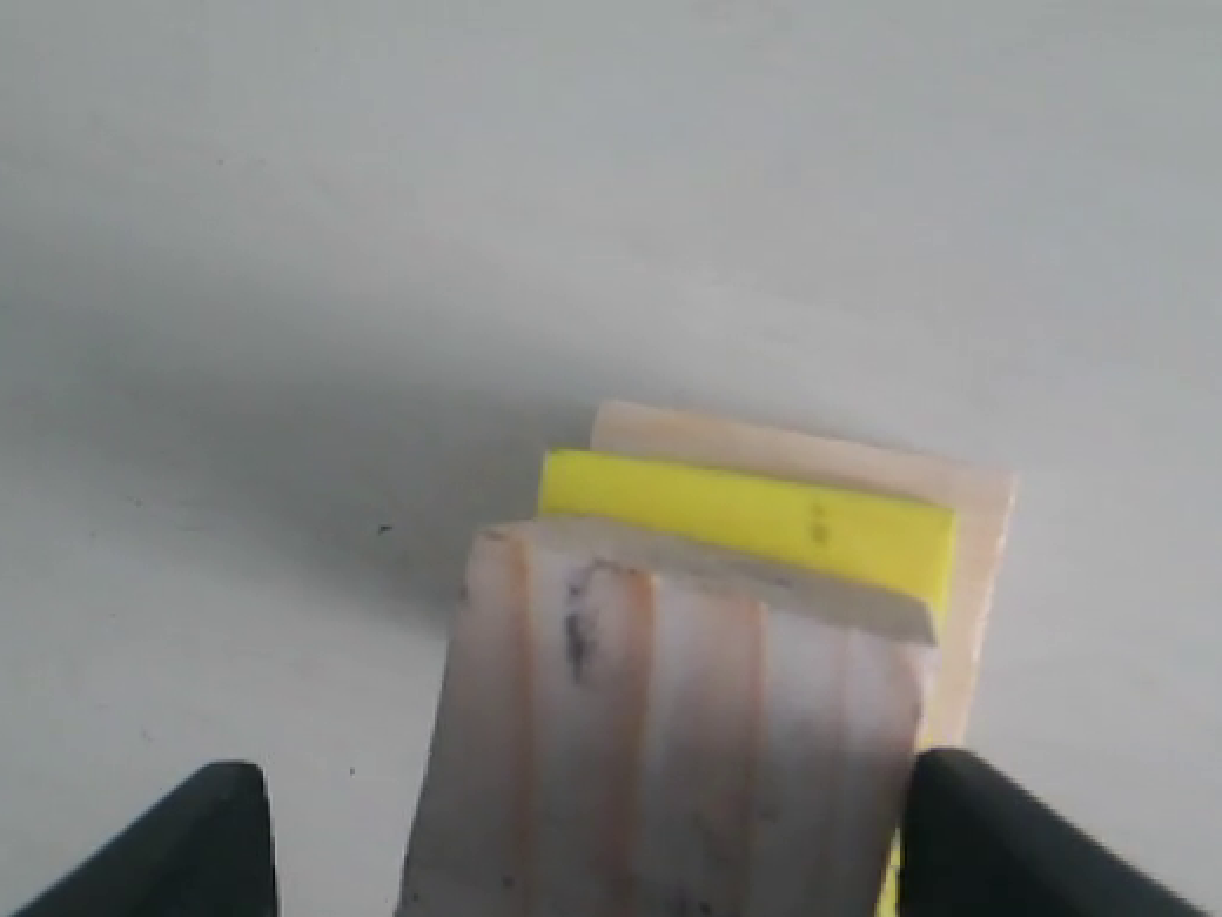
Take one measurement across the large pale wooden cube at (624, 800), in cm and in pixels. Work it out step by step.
Physical span ≈ 4.7 cm
Opposite edges: (430, 753), (884, 863)
Span in the image = sqrt((884 - 430)^2 + (863 - 753)^2) = 467 px
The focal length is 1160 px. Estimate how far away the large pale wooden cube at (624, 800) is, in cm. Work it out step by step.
Distance = focal length * physical span / span in the image = 1160 * 4.7 / 467 = 11.7 cm
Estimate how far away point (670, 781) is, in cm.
11.5
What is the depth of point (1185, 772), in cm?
28.1
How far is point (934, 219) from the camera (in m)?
0.291
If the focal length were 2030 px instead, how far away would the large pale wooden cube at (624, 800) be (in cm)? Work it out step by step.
Distance = focal length * physical span / span in the image = 2030 * 4.7 / 467 = 20.4 cm
